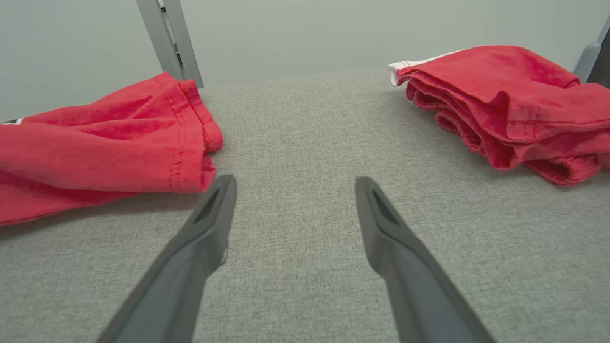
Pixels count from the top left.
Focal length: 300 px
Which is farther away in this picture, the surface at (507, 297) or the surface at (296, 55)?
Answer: Of the two, the surface at (507, 297) and the surface at (296, 55), the farther is the surface at (296, 55).
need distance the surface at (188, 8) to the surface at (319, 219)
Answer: Measured in 3D, the distance from the surface at (188, 8) to the surface at (319, 219) is 55.4 cm.
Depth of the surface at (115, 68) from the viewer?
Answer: The surface at (115, 68) sits 59.9 cm from the camera.
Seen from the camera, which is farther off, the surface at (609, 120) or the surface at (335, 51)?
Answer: Between the surface at (609, 120) and the surface at (335, 51), the one lying at greater depth is the surface at (335, 51).
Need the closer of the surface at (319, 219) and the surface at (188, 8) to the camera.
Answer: Looking at the surface at (319, 219) and the surface at (188, 8), what sits nearer the lens is the surface at (319, 219).
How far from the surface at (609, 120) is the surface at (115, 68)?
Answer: A string stretched from the surface at (115, 68) to the surface at (609, 120) would measure 74.0 cm.
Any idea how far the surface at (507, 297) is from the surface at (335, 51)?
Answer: The estimated distance from the surface at (335, 51) to the surface at (507, 297) is 59.6 cm.
